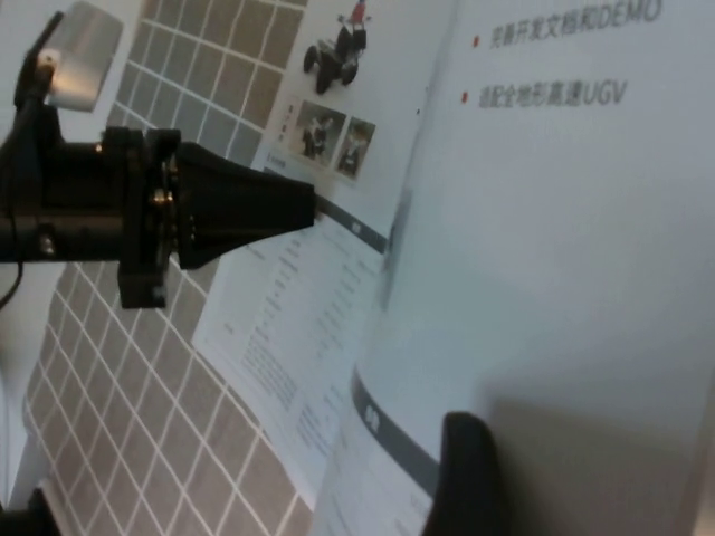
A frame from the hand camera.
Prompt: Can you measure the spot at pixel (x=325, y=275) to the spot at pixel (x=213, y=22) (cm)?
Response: 24 cm

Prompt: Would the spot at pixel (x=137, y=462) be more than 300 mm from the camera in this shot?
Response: Yes

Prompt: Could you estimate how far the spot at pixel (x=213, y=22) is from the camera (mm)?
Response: 494 mm

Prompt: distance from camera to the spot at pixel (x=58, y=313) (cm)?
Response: 66 cm

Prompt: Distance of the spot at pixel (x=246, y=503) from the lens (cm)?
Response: 39 cm

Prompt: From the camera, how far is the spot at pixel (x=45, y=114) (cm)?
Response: 31 cm

